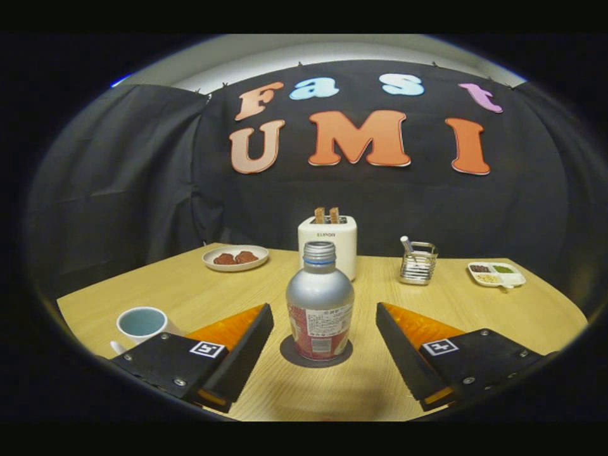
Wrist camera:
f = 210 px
Picture this frame reflected across its horizontal center line. On which side of the white cup, right or left, does the bottle at 320,293 land?
(A) right
(B) left
A

Suppose the white cup gets packed so it sits right over the bottle at 320,293. In the photo, does the white cup move left or right?
(A) right
(B) left
A

